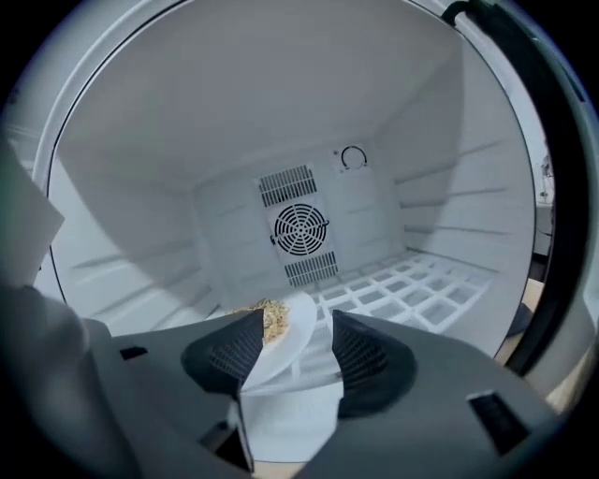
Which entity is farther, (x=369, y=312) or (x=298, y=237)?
(x=298, y=237)

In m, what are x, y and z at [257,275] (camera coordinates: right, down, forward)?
(-0.070, 0.058, 0.231)

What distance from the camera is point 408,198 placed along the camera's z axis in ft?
0.591

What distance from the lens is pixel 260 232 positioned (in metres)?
0.221

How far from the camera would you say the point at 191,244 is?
197 millimetres

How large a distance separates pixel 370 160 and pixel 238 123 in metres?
0.208

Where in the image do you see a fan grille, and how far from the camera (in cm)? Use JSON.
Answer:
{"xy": [299, 229], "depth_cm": 21.9}

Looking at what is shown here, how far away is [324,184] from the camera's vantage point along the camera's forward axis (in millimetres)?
214

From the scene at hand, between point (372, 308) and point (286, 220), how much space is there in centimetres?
16.4

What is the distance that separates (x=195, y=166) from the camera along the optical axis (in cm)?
16.0

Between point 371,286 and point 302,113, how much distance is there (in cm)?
22.5

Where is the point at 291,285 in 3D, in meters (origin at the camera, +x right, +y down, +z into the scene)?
(-0.013, 0.076, 0.236)

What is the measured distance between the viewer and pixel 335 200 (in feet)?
0.717

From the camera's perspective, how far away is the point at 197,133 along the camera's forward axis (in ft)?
0.353

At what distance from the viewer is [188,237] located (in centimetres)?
19.4

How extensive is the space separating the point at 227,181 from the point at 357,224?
0.227 m

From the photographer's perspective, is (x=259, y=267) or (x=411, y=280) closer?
(x=411, y=280)

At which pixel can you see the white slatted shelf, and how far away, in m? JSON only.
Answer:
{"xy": [402, 285], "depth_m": 0.137}

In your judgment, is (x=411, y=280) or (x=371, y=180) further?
(x=371, y=180)
